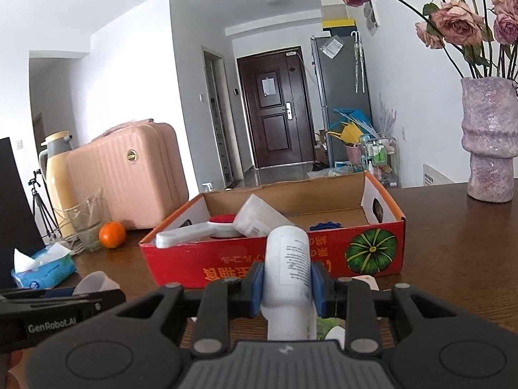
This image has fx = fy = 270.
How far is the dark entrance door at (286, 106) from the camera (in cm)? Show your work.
Real size ≈ 107.9 cm
Edge pixels: (248, 113), (308, 103)
Size in pixels = √((308 - 248)² + (113 - 103)²) = 61 px
Depth = focal length · real size / size in pixels = 270 · 107.9 / 61 = 477.6 cm
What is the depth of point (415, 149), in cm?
149.7
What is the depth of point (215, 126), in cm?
349.4
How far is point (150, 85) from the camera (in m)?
2.445
